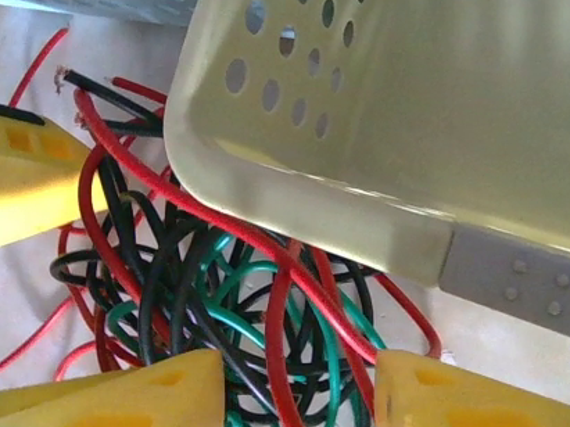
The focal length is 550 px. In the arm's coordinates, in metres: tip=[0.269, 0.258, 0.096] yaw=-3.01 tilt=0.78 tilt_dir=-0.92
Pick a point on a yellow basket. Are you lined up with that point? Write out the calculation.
Yellow basket: at (461, 50)
Spot straight below the gripper: (418, 337)
Gap right in the image ≈ 0.018 m
Gap up in the image ≈ 0.089 m
Image right, in the arm's axes = (cos(yaw), sin(yaw)) = (cos(-3.01), sin(-3.01)) = (-0.991, -0.131)
Image up, in the arm's axes = (-sin(yaw), cos(yaw)) = (0.131, -0.991)
Move = gap right × image right + gap up × image up = 0.018 × (-0.991, -0.131) + 0.089 × (0.131, -0.991) = (-0.006, -0.091) m
Target = tip + move = (0.269, 0.258) + (-0.006, -0.091) = (0.263, 0.167) m
Length of the move = √((-0.006)² + (-0.091)²) = 0.091 m
Lined up (within 0.02 m)? 0.091 ≥ 0.02, so no
